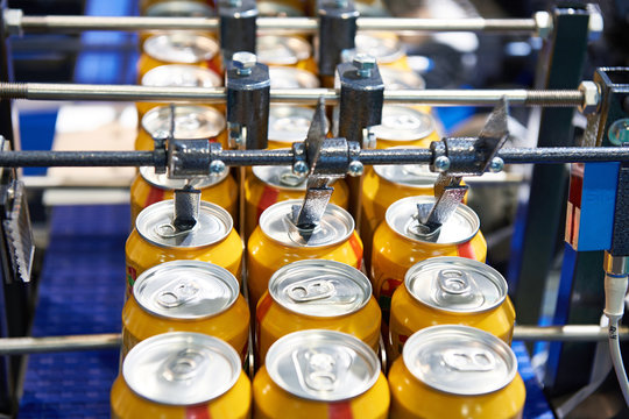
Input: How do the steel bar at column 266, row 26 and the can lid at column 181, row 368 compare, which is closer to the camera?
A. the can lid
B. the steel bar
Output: A.
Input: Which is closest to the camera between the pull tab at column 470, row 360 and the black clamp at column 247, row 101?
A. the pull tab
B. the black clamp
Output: A.
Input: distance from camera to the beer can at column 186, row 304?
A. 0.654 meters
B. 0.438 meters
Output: A.
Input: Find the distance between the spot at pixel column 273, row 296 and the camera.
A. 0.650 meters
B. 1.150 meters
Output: A.
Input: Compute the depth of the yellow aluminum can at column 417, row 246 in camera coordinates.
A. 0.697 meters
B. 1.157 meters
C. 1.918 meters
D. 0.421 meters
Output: A.
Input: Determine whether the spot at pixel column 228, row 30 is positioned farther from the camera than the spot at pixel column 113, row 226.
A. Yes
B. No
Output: B.
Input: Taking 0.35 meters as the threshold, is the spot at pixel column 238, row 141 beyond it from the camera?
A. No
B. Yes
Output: B.
